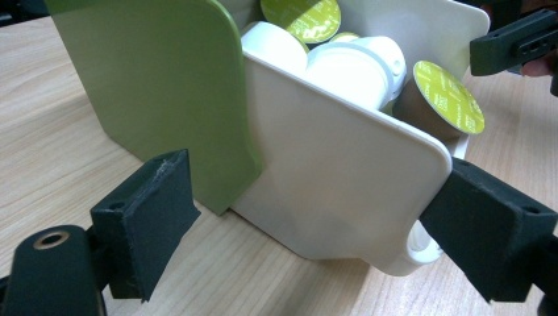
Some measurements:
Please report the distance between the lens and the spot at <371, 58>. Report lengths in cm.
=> 16.6 centimeters
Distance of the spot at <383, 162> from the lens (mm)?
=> 78 millimeters
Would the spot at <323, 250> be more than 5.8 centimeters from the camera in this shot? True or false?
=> true
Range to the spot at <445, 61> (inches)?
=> 7.0 inches
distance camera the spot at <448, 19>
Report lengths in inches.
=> 6.6 inches
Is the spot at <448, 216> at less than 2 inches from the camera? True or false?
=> false
